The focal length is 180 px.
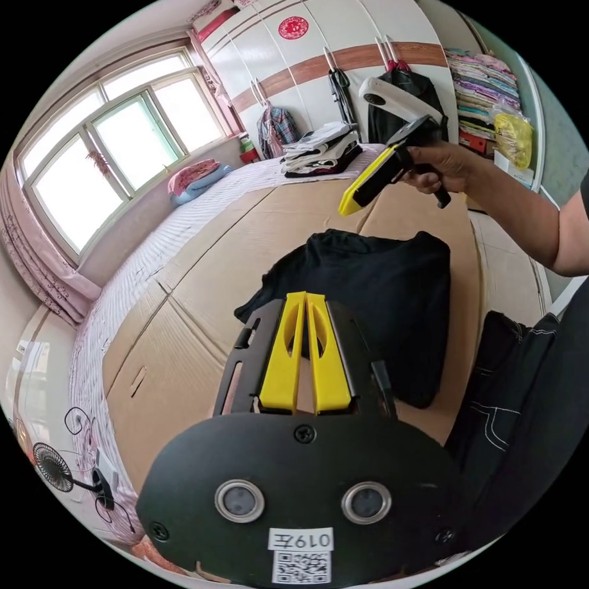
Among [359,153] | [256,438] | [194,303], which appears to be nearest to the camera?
[256,438]

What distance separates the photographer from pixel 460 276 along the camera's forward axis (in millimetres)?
276

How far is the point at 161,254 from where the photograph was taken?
1106mm

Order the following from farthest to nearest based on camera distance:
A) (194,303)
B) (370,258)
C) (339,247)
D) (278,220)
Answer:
(278,220)
(194,303)
(339,247)
(370,258)

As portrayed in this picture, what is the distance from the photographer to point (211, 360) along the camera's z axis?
382mm

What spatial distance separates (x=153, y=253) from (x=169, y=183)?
1.325m

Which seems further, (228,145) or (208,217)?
(228,145)

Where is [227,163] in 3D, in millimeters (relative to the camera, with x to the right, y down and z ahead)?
(-1189, -2287, 2544)

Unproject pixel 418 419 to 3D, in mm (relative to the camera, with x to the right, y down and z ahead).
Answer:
(182, 186, 188)

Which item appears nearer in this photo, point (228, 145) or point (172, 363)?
point (172, 363)

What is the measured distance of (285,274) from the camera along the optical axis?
41.2cm

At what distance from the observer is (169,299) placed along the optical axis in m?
0.624

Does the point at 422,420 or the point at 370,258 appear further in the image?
the point at 370,258

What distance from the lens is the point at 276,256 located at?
516 millimetres

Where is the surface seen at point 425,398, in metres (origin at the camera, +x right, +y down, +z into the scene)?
(0.178, 0.144, 0.183)

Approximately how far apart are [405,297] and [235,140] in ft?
12.423

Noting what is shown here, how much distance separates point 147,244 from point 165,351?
70.39 inches

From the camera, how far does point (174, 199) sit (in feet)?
6.333

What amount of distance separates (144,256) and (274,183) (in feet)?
4.534

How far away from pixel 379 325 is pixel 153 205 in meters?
3.006

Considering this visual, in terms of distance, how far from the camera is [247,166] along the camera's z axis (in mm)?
1816

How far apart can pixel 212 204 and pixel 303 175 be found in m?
0.822

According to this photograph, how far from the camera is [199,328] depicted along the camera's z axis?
1.518 ft
